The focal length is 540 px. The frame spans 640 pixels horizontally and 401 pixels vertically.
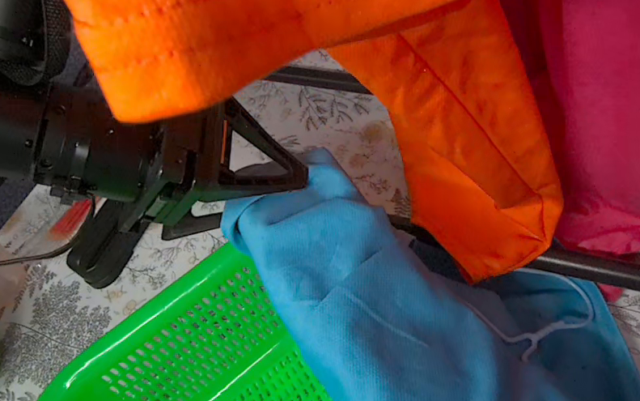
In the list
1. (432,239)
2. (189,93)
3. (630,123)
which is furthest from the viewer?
(432,239)

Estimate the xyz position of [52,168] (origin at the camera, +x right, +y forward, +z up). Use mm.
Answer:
(-142, 326, 16)

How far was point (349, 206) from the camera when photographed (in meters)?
0.358

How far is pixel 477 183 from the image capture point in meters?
0.337

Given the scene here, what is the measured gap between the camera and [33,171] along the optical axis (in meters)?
0.326

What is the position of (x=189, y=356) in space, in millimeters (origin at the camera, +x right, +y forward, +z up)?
(-97, 447, -115)

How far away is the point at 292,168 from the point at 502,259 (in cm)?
16.9

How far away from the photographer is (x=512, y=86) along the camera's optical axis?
0.289 meters

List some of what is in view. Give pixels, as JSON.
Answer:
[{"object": "white hanger", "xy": [572, 325]}]

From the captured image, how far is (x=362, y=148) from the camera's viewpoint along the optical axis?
57.4 cm

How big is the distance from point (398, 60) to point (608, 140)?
0.515 ft

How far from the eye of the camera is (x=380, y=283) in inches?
12.72

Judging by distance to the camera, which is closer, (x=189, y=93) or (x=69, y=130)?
(x=189, y=93)

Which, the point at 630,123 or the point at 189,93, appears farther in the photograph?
the point at 630,123

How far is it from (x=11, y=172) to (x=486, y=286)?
325mm

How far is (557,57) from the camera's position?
12.95 inches

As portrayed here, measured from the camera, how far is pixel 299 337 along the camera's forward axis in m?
0.326

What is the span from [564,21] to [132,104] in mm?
243
